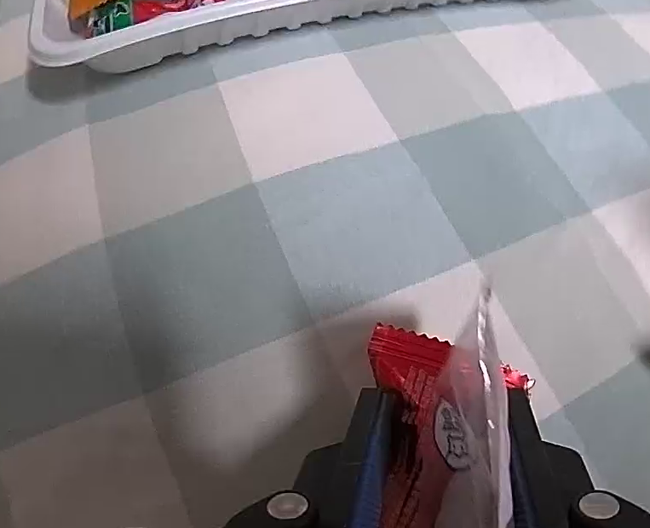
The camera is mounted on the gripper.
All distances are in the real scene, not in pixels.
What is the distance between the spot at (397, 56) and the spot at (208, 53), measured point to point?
Approximately 3.2 inches
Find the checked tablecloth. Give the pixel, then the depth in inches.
(286, 237), 6.5 inches
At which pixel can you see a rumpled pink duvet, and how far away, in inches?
Not in this picture
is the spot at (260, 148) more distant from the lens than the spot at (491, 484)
Yes
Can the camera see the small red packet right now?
Yes
